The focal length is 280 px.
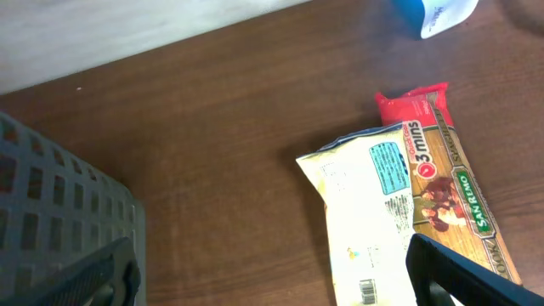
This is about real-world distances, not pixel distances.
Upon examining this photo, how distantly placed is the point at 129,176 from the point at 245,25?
0.316 m

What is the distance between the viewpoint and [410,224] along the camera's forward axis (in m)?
0.302

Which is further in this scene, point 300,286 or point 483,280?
point 300,286

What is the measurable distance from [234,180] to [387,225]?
0.203 meters

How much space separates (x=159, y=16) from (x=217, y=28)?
0.096 m

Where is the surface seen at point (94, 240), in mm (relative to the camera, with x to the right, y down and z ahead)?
(-168, 82, 258)

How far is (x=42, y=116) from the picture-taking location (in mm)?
480

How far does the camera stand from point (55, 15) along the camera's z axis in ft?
1.360

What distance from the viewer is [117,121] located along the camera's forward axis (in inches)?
17.80

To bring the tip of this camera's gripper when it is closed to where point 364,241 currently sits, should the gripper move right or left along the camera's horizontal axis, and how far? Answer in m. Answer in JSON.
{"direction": "right", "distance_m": 0.104}

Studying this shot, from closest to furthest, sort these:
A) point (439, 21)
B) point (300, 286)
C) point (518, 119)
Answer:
point (300, 286), point (518, 119), point (439, 21)

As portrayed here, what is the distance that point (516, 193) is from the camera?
1.075 ft

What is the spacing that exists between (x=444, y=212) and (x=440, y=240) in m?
0.030

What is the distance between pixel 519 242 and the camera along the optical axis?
1.015 ft

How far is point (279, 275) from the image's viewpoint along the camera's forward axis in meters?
0.335

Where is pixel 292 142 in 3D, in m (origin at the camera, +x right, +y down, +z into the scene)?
(0.028, -0.016, 0.394)

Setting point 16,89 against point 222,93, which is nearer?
point 222,93

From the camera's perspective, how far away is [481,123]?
1.189 ft

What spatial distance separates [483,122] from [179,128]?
0.429 metres

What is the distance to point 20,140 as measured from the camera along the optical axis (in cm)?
20.4

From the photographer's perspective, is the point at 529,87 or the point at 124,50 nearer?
the point at 529,87

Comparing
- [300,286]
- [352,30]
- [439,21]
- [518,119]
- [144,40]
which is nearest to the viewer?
[300,286]

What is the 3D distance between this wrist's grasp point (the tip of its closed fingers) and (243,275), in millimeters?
275

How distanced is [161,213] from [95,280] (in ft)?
1.090

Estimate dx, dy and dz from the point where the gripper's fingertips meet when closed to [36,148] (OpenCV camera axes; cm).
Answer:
(-18.6, -3.8, 12.0)

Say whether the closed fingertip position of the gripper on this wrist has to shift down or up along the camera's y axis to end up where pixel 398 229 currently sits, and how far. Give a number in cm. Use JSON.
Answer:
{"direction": "down", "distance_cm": 5.1}

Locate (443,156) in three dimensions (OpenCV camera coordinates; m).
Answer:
(0.198, 0.004, 0.319)
